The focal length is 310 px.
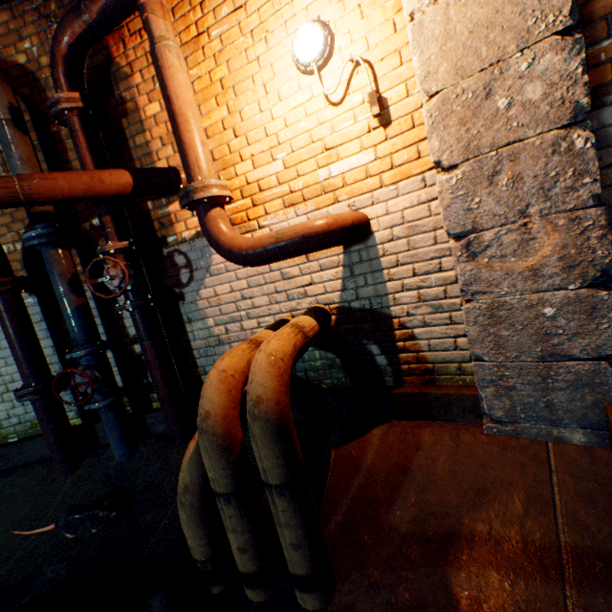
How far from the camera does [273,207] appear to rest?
8.12ft

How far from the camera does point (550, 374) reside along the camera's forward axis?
5.48 ft

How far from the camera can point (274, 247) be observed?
209cm

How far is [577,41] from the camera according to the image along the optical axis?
4.31 ft

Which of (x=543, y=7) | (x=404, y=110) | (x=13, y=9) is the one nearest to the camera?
(x=543, y=7)

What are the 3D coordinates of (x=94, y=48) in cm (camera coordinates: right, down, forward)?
(-185, -225, 267)

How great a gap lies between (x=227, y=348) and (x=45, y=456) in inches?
93.8

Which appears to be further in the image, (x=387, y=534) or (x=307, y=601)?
(x=387, y=534)

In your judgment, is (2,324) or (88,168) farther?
(2,324)

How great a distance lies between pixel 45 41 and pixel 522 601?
509 cm

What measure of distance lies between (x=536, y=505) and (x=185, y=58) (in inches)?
151

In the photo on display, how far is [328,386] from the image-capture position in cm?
265

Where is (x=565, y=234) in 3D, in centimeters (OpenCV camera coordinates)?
(126, -35, 149)

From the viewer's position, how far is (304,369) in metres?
2.70

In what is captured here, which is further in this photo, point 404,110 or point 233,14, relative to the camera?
point 233,14

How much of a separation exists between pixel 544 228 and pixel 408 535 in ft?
5.87

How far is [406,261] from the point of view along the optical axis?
2127 millimetres

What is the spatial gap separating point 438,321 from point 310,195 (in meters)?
1.32

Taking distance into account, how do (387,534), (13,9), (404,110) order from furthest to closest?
(13,9) → (404,110) → (387,534)

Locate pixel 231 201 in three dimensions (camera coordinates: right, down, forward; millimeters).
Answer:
(-629, -889, 2598)

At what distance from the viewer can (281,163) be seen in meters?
2.38

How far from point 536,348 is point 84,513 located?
339 centimetres

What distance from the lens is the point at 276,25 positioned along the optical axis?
2.15 meters
